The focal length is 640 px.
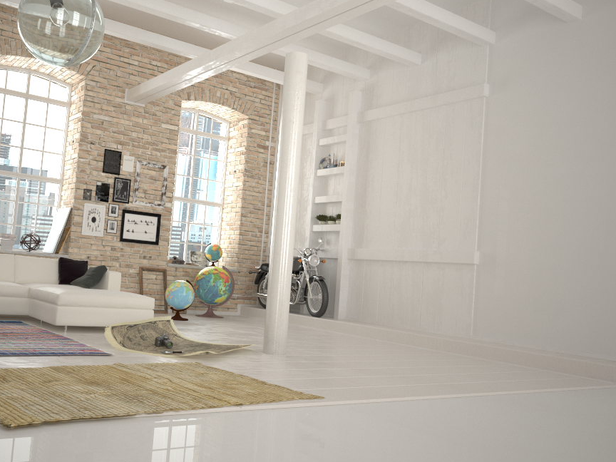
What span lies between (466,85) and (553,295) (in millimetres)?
3102

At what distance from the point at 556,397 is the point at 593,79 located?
4030mm

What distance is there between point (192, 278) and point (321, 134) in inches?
135

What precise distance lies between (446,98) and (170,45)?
163 inches

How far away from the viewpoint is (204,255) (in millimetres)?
12041

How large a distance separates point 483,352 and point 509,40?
4049mm

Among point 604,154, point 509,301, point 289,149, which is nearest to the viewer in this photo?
point 289,149

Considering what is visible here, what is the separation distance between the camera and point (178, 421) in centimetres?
333

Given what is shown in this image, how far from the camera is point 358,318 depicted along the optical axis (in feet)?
33.4

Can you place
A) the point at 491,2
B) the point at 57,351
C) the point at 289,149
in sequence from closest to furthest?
the point at 57,351
the point at 289,149
the point at 491,2

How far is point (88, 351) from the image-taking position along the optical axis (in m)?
5.31

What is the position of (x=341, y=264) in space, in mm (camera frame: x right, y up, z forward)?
(523, -547, 10378)

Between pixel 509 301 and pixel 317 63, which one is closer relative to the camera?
pixel 509 301

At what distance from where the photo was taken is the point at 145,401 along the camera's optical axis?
3.61 m

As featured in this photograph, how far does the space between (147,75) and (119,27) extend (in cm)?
166

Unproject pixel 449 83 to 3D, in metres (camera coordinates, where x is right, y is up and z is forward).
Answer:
(1.99, 2.10, 9.30)

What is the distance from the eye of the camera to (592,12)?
25.7 feet

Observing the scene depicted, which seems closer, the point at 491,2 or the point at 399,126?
the point at 491,2

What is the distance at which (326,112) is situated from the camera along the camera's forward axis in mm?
11304

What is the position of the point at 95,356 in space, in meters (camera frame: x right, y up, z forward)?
(-1.75, -1.04, 5.09)

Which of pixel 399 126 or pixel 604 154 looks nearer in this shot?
pixel 604 154

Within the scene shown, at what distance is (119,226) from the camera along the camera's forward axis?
33.6ft

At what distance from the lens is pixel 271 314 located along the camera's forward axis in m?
6.40
